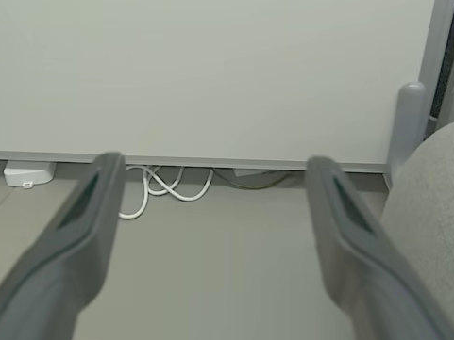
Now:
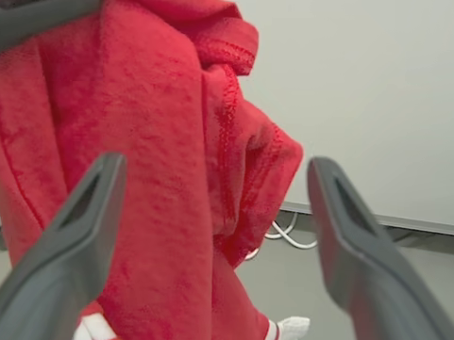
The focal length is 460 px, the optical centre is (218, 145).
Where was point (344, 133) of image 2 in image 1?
[215, 82]
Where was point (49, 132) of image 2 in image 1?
moved
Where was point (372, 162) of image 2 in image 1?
[245, 109]
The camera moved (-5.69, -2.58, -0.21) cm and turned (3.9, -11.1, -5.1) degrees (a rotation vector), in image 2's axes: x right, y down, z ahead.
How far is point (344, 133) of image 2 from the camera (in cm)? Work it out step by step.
In image 1: (215, 82)
Lens distortion: small
Corrected for the turn = (215, 82) rotated by (-3.9, 11.1, 5.1) degrees = (309, 117)
Shift in x = 309 - 344 = -35 px
Pixels from centre = 309 - 218 = 91 px
Depth = (focal length × move right - pixels from centre × move ahead) / shift = (460 × (-5.69) - 91 × (-0.21)) / (-35) = (-2617.4 - (-19.11)) / (-35) = -2598.29 / (-35) = 74.2 cm
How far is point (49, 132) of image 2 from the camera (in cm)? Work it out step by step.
In image 1: it moved, so can't triangulate
Estimated depth ≈ 15.2 cm
